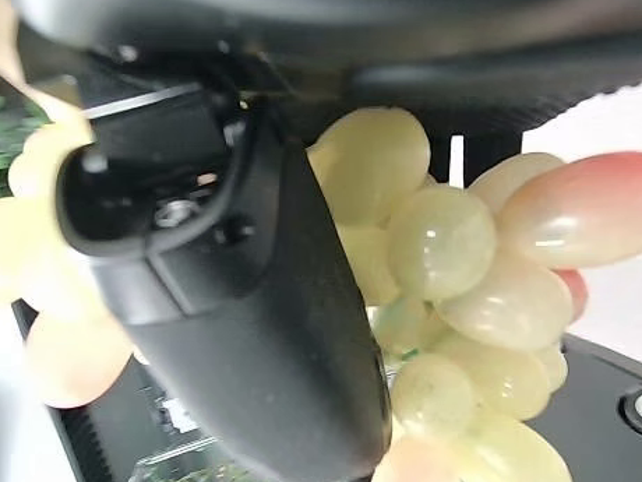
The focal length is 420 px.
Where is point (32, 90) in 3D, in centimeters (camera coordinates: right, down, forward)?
(-4.7, -2.4, 7.5)

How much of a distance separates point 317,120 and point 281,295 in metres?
0.04

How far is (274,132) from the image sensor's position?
0.06m

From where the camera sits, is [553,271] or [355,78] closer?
[355,78]

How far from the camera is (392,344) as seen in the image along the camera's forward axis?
10.4 cm

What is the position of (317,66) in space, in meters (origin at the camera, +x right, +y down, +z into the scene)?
(0.000, -0.027, 0.066)

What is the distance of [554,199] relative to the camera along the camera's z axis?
84 millimetres

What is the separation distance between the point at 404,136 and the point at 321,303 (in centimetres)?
3.9

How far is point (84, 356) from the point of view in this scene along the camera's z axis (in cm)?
9.4

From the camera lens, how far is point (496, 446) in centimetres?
10.6

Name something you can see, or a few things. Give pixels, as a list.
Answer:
- grapes (486,284)

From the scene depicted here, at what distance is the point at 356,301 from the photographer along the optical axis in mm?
84

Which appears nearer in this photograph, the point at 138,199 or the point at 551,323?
the point at 138,199

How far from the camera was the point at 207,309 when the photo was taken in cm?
5.8

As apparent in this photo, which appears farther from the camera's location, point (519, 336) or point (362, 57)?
point (519, 336)

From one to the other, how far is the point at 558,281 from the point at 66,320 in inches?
4.29

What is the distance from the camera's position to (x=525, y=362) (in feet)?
0.34
